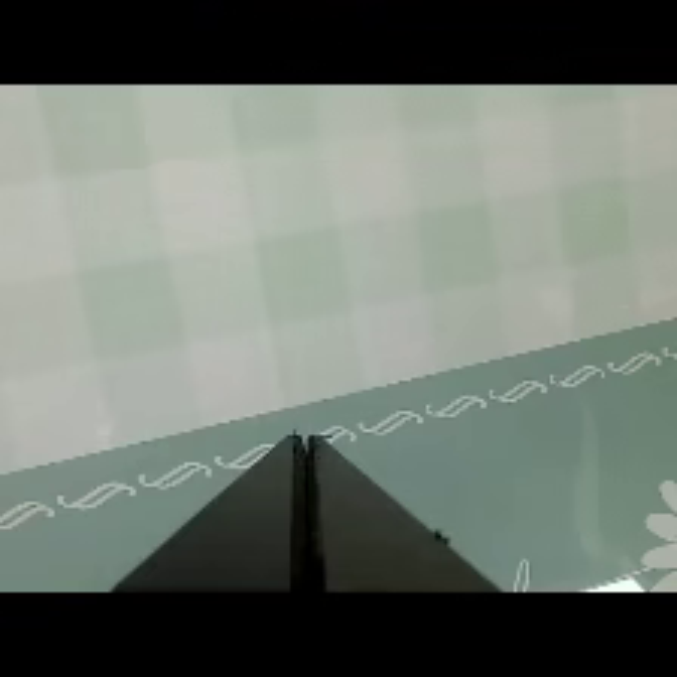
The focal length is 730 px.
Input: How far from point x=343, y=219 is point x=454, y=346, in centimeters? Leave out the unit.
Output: 8.3
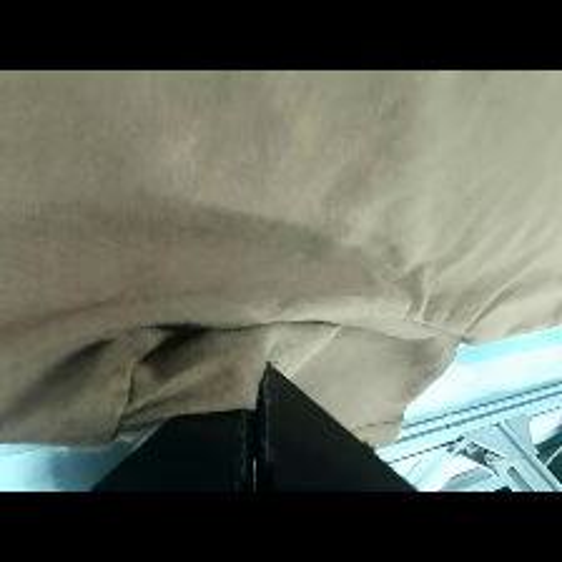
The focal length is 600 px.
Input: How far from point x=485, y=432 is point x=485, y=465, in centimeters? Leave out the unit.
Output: 2.0
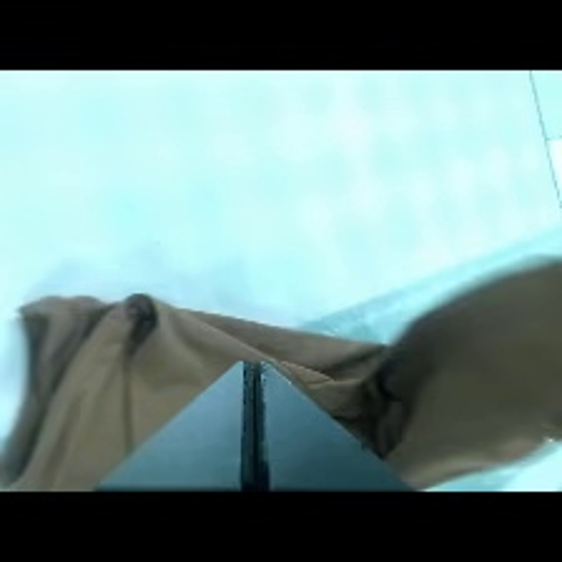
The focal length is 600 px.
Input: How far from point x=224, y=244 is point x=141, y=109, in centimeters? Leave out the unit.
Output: 13.1
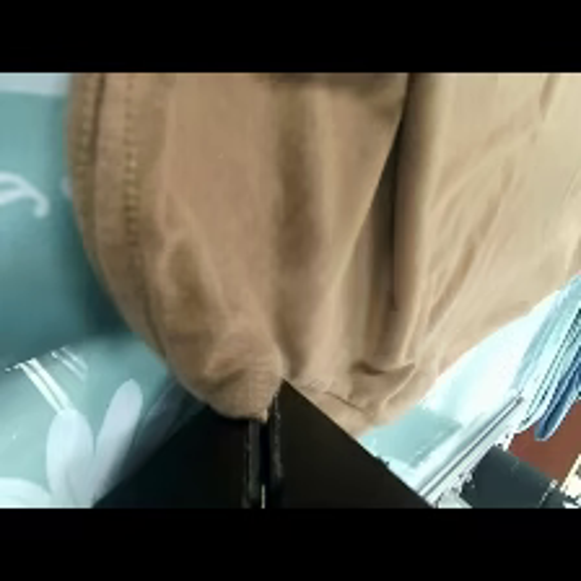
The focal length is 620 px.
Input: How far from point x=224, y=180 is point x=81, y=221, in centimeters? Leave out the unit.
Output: 4.0
